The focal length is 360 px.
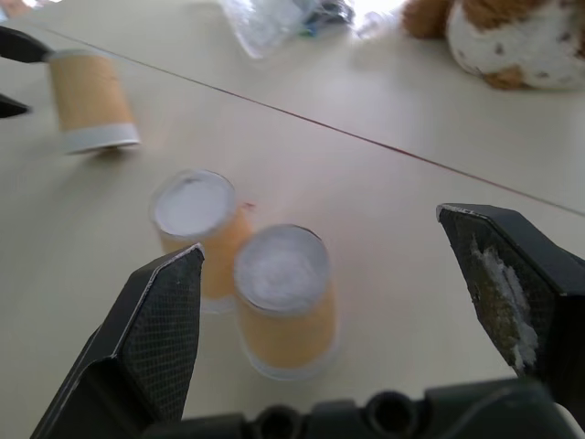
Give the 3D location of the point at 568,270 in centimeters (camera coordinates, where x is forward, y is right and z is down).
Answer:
(5.9, 4.7, 0.8)

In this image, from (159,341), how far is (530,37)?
420 mm

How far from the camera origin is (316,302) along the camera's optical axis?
0.177 metres

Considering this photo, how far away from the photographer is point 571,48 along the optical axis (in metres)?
0.335

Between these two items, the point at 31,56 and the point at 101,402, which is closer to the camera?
the point at 101,402

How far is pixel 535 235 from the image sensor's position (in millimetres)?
68

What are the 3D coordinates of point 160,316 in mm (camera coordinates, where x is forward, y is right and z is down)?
(72, -25, 20)

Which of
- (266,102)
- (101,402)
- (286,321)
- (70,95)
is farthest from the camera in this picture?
(266,102)

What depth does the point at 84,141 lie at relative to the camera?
1.039 feet

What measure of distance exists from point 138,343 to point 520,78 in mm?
447

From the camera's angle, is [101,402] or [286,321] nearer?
[101,402]

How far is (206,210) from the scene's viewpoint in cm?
20.8

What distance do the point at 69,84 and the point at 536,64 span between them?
0.441 meters

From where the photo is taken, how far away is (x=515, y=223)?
0.072 metres

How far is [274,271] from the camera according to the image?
0.184 meters

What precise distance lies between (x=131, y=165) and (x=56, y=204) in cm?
7.6

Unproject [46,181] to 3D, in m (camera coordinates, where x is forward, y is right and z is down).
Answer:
(0.345, -0.232, -0.037)

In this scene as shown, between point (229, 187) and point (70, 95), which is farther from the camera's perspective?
point (70, 95)

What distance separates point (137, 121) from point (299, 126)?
0.180 m

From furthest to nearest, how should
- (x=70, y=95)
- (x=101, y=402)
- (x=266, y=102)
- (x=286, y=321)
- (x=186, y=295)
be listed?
(x=266, y=102)
(x=70, y=95)
(x=286, y=321)
(x=186, y=295)
(x=101, y=402)

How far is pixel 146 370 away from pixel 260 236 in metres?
0.134

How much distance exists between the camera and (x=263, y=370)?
0.230 meters

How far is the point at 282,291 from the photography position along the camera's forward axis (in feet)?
0.580
